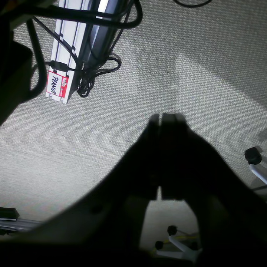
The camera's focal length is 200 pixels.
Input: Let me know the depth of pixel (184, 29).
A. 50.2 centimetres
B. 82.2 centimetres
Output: A
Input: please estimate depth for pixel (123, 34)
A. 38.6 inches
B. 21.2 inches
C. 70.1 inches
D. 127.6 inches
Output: B
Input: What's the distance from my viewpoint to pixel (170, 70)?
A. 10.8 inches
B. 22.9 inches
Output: B
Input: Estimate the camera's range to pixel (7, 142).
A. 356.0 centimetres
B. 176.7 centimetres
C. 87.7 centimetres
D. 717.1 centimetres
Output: C
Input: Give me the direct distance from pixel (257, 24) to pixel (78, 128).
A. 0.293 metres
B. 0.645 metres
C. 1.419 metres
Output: B
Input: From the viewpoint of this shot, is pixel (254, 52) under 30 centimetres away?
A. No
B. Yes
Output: A
